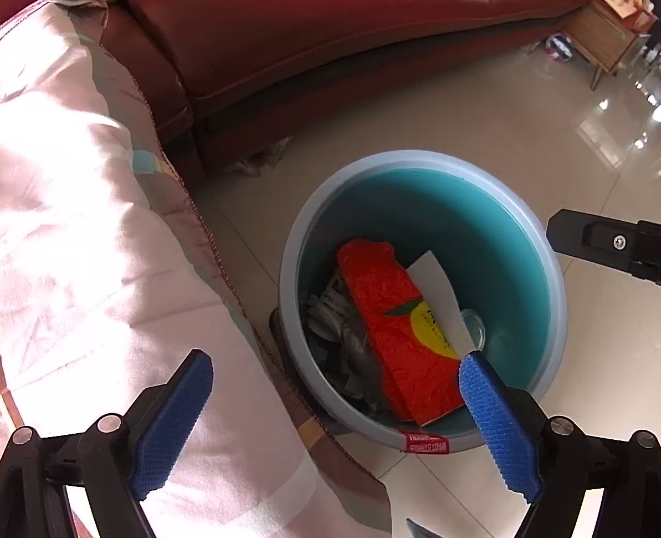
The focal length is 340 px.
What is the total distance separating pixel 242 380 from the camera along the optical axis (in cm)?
14.9

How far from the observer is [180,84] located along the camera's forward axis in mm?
351

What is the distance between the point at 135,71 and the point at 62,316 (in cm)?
34.3

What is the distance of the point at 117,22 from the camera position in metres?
0.34

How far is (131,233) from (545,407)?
2.703 feet

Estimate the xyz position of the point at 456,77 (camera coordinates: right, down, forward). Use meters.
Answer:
(0.423, -0.640, 0.957)

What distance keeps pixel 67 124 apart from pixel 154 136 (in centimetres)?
6.9

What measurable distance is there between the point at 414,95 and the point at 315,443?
0.97 metres

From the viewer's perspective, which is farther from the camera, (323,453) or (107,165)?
(323,453)

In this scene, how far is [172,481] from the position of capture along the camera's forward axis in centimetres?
11.4

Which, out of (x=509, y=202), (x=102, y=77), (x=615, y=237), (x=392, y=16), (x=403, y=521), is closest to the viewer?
(x=615, y=237)

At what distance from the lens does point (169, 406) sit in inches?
3.14

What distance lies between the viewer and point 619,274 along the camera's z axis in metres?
0.76

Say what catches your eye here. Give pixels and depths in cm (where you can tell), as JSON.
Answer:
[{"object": "pink striped quilt", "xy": [39, 238]}, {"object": "bin", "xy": [538, 249], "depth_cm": 25.8}]

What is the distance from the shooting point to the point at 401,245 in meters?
0.38

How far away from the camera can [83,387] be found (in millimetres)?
121

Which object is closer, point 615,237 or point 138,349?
point 615,237

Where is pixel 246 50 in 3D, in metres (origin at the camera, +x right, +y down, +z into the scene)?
(-0.112, -0.291, 0.378)
